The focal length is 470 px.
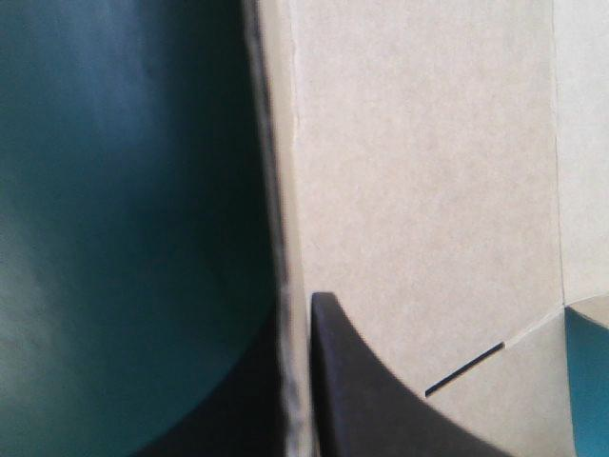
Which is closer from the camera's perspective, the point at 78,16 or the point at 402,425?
the point at 402,425

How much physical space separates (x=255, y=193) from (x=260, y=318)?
59 mm

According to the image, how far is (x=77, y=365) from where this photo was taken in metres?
0.199

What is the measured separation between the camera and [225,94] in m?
0.204

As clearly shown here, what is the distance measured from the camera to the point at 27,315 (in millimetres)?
191

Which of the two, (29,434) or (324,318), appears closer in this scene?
(324,318)

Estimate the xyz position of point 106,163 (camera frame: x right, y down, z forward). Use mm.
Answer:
(-79, -17, 192)

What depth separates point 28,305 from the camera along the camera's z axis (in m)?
0.191

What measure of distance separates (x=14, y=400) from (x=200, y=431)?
17.3 cm

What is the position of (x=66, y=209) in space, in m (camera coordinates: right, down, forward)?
(-0.094, 0.002, 0.190)

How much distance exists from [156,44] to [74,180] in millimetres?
64

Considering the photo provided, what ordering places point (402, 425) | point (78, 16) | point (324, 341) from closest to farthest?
1. point (402, 425)
2. point (324, 341)
3. point (78, 16)

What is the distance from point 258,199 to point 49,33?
103mm

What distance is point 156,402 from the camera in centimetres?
21.1

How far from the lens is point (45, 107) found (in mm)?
183

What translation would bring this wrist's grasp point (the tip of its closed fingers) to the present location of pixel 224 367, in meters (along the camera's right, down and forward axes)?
(-0.037, 0.043, 0.098)

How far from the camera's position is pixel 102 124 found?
190 millimetres

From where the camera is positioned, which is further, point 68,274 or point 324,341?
point 68,274

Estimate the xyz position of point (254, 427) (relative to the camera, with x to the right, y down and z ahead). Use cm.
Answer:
(-0.6, 3.0, 6.5)

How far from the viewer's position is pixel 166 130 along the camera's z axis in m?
0.198

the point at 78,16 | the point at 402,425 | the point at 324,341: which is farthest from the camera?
the point at 78,16

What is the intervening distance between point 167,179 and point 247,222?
4.0 cm

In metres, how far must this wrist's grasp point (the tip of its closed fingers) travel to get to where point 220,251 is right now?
0.099

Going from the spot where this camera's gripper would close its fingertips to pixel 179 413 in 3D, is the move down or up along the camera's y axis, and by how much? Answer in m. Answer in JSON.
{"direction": "down", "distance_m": 0.063}

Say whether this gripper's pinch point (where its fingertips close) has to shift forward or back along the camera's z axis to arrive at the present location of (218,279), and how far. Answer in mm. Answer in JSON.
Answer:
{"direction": "forward", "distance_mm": 92}

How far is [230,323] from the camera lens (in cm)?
21.6

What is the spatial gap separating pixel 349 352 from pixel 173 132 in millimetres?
141
